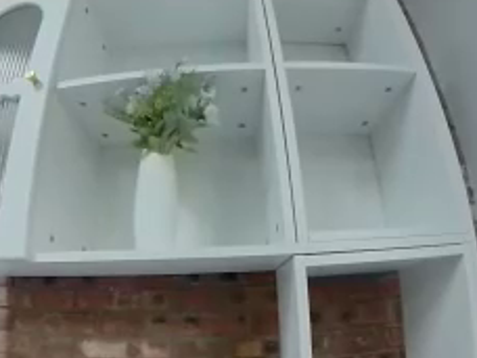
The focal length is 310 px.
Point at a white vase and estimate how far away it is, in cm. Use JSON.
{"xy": [153, 193], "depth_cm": 53.3}
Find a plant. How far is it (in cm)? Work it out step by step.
Position in the image: (168, 107)
Opposite edges: (134, 138), (203, 77)
Size in pixels = √((203 - 134)² + (138 - 77)²) = 92 px
Actual size ≈ 16.0 cm
Depth = focal length · actual size / size in pixels = 310 · 16.0 / 92 = 53.9 cm
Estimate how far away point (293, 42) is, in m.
0.821
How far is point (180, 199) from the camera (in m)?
0.732
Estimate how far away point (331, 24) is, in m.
0.745
